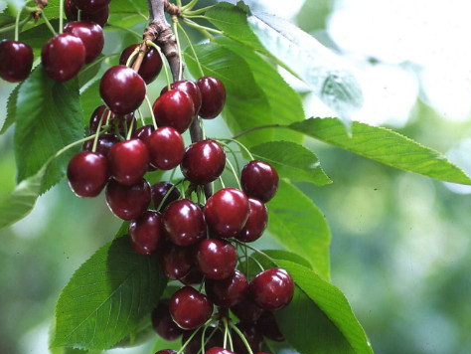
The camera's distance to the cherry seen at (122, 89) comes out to forty-two centimetres.
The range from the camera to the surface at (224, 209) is forty-four centimetres.
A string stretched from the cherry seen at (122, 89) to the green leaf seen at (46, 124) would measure four centimetres.
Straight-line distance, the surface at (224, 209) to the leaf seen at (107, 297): nine centimetres.
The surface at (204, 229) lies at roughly forty-five centimetres from the camera.
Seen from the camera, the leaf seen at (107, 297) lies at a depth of forty-seven centimetres.
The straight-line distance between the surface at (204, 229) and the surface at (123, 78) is nine centimetres.
